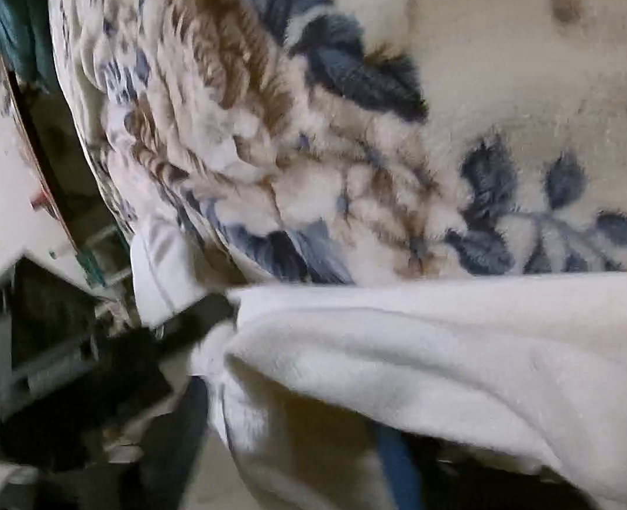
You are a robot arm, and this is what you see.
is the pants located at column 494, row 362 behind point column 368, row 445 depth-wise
no

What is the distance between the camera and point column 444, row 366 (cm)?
7.2 centimeters

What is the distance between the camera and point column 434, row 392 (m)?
0.073 meters

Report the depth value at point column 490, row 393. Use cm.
6.4 centimeters

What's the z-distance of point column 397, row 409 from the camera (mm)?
77 millimeters

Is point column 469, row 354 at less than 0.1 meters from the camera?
yes

